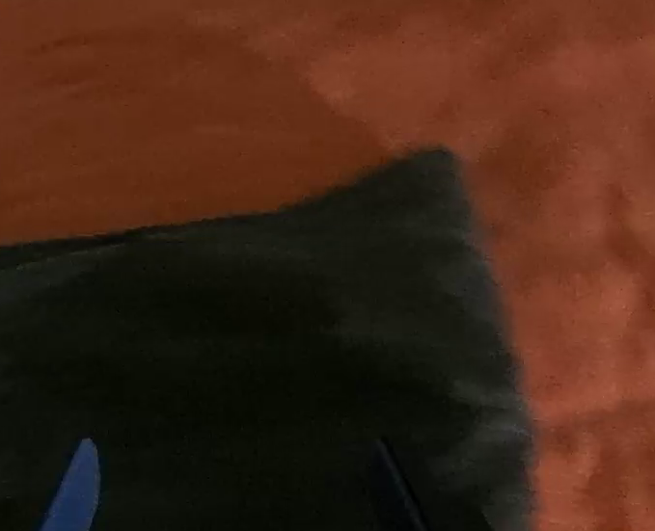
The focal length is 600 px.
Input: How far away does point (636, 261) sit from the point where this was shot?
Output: 25.7 centimetres from the camera.
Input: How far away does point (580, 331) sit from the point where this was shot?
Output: 24.5 centimetres from the camera.
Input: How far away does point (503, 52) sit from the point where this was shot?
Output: 36.7 centimetres from the camera.
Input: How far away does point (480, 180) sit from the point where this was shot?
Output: 30.6 centimetres from the camera.
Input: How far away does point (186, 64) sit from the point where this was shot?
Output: 44.2 centimetres from the camera.
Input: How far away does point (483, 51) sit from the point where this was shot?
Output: 37.1 centimetres from the camera.
